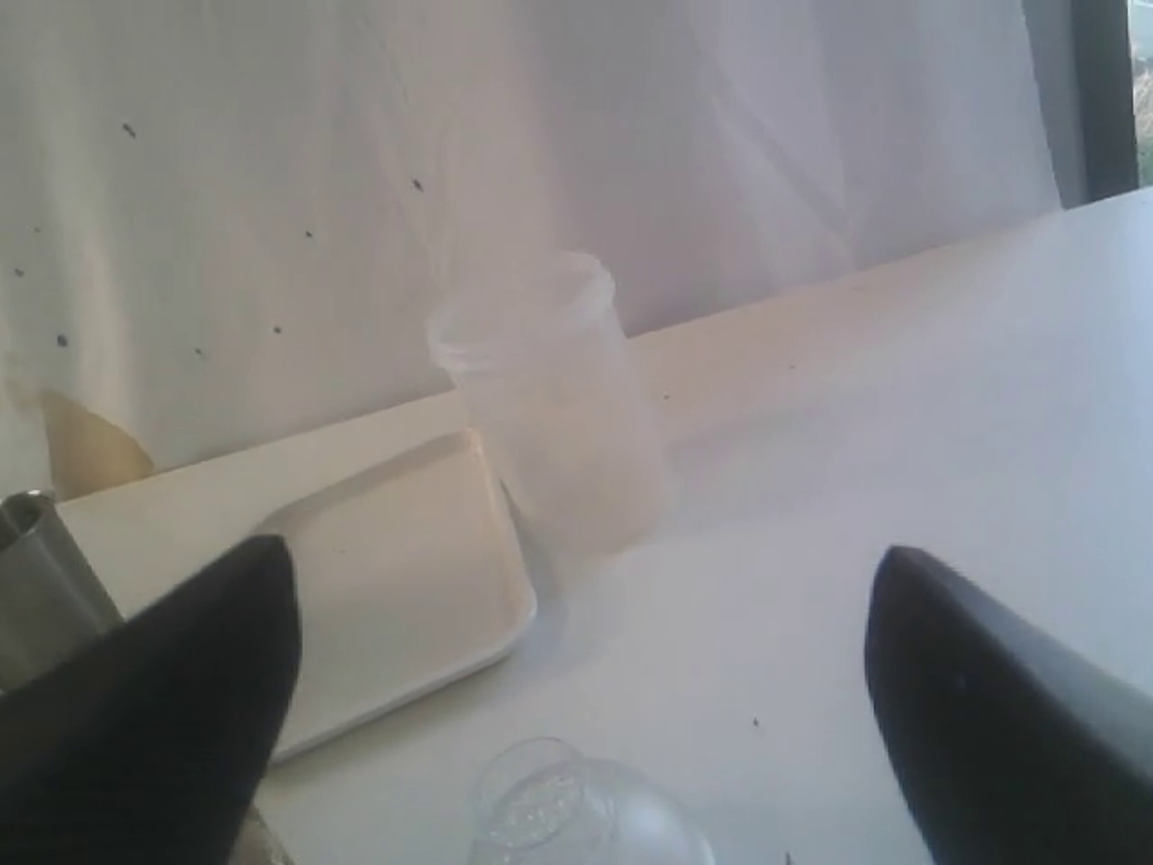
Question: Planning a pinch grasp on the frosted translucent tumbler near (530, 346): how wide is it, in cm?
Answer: 8.9 cm

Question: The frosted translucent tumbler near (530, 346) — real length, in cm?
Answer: 15.5 cm

